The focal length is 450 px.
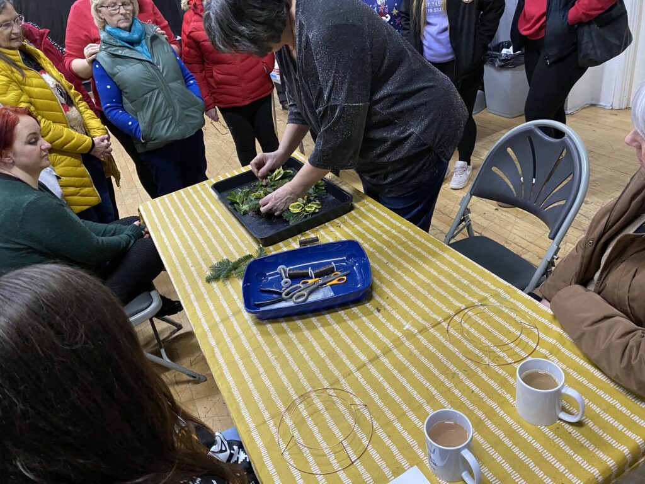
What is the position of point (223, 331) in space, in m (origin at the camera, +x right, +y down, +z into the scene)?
(-0.25, 0.22, 1.12)

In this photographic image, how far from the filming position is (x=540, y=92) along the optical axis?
2426 mm

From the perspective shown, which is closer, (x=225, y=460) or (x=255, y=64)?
(x=225, y=460)

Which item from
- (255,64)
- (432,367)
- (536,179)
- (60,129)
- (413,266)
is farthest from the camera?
(255,64)

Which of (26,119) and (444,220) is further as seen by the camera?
(444,220)

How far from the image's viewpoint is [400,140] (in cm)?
140

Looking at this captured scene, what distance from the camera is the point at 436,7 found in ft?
9.00

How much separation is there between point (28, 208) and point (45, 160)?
0.29m

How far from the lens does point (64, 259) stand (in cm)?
157

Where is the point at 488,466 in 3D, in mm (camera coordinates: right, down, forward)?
(273, 369, 736)

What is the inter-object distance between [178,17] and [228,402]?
5.84 metres

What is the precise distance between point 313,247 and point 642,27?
11.3 feet

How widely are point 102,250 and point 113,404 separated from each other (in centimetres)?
114

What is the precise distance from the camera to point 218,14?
1.17 m

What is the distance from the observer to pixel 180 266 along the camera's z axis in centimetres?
141

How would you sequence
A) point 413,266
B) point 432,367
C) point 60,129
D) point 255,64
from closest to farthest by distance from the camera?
point 432,367
point 413,266
point 60,129
point 255,64

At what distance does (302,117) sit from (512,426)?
4.09 ft

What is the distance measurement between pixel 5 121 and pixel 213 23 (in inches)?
33.9

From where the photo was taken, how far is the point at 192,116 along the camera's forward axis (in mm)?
2404

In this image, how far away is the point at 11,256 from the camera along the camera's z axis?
1431 mm

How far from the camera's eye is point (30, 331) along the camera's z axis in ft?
1.81

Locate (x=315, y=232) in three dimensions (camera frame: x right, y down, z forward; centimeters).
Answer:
(-2, -3, 146)

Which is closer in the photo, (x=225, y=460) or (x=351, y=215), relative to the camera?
(x=225, y=460)
